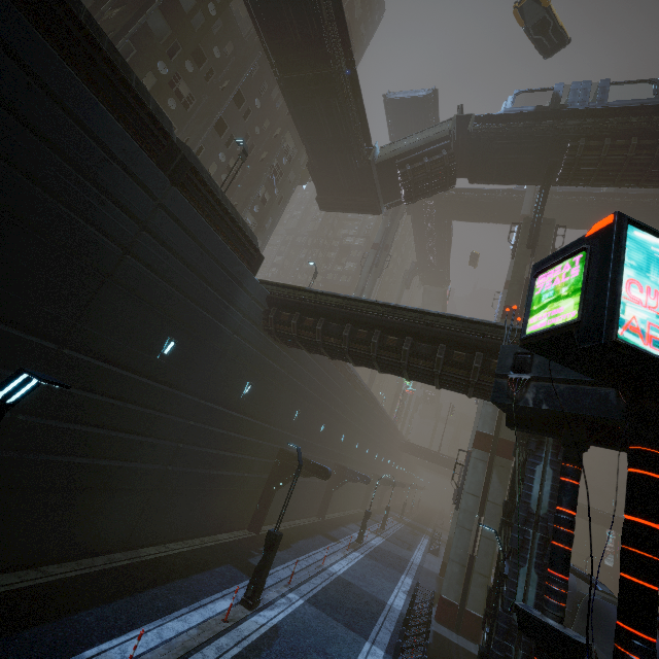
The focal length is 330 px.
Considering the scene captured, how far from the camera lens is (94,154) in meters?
8.66

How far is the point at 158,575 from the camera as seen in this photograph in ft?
38.1

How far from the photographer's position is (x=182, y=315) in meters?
12.2

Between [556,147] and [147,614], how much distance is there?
104 ft

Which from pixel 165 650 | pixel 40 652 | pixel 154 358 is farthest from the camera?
pixel 154 358

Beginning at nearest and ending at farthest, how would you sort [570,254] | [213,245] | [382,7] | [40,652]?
[570,254] < [40,652] < [213,245] < [382,7]

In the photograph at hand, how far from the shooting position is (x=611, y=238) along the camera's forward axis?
10.9 feet

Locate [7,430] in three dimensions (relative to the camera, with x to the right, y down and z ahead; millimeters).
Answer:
(-8133, 2564, 8328)

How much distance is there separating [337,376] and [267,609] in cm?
1668

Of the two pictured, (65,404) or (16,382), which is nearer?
(16,382)

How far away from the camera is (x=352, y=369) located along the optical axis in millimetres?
33062

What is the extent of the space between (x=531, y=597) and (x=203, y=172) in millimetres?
17586

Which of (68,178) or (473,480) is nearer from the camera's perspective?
(68,178)

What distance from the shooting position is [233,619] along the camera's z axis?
1079 centimetres

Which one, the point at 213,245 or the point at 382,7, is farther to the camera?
the point at 382,7

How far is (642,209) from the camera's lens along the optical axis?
3622 centimetres

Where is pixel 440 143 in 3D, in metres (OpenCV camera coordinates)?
(8.24, -13.84, 24.53)

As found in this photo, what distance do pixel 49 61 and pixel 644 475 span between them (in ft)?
42.2

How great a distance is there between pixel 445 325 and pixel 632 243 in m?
10.2

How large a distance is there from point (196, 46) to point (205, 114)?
3.62 meters

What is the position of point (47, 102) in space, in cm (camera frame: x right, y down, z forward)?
(-652, -525, 762)

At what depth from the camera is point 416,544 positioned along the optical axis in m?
36.1

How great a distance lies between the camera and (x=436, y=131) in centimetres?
2481
